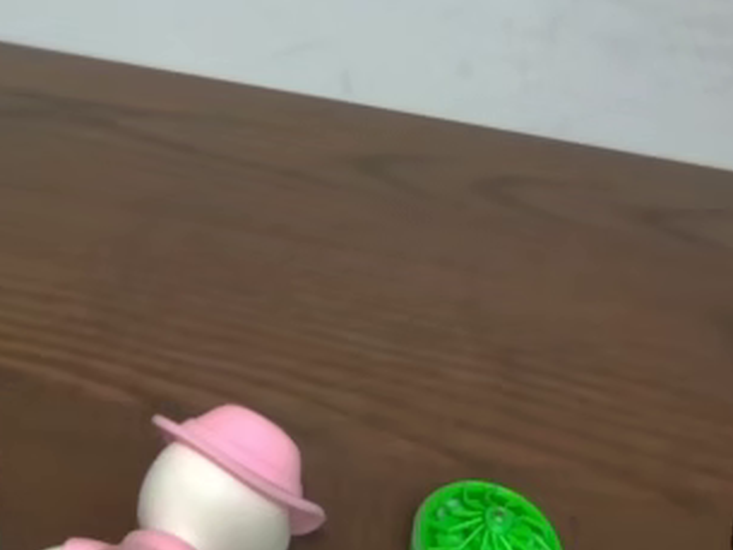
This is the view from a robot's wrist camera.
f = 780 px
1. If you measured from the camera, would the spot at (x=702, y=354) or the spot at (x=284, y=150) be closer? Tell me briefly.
The spot at (x=702, y=354) is in front.
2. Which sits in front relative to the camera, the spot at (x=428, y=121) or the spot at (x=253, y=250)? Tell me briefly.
the spot at (x=253, y=250)
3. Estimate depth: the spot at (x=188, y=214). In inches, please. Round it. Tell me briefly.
Maybe 18 in.
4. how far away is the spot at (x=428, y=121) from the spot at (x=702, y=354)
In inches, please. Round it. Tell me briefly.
~11 in
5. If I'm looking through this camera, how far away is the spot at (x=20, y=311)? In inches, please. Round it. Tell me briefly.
14 in or so.
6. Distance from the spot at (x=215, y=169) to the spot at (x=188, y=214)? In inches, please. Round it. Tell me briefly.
I'd say 2 in.
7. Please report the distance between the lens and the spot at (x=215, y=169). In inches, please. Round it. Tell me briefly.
Its depth is about 19 in.
